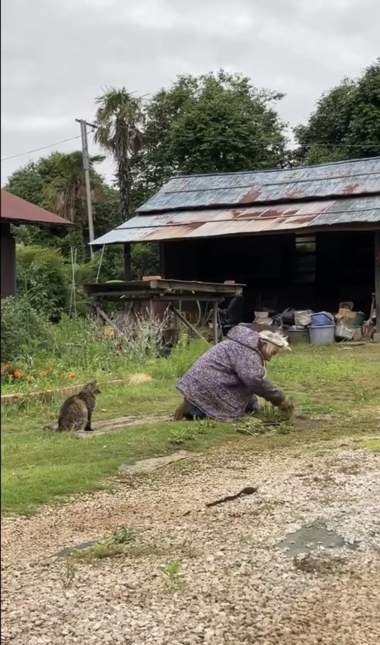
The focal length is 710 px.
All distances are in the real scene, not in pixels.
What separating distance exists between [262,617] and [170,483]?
2284 mm

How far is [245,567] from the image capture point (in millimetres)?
3635

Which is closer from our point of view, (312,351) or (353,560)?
(353,560)

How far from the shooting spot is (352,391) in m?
9.54

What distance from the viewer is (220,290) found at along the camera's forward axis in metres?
13.8

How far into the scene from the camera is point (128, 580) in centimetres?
354

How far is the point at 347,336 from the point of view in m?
16.2

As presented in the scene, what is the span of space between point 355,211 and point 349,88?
14.5m

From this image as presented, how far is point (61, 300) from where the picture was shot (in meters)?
17.7

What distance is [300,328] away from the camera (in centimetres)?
1627

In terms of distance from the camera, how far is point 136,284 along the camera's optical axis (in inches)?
472

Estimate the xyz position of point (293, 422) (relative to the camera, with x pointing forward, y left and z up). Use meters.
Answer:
(7.48, -1.09, -1.05)

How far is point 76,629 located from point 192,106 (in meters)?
28.4

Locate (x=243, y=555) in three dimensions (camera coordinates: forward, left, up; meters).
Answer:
(3.79, -0.28, -1.25)

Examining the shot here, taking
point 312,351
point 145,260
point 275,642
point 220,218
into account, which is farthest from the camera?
point 145,260

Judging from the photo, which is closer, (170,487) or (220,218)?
(170,487)

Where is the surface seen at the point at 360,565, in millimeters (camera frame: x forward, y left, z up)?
(3627, -874, -1247)

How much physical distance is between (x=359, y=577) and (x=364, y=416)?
4437 mm

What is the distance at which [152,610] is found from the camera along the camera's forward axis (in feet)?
10.5

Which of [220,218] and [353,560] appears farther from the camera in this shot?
[220,218]

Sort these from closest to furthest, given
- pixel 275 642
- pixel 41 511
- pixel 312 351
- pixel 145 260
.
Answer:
pixel 275 642 → pixel 41 511 → pixel 312 351 → pixel 145 260

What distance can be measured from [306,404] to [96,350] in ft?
12.4

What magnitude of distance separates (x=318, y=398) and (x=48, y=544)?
5490 mm
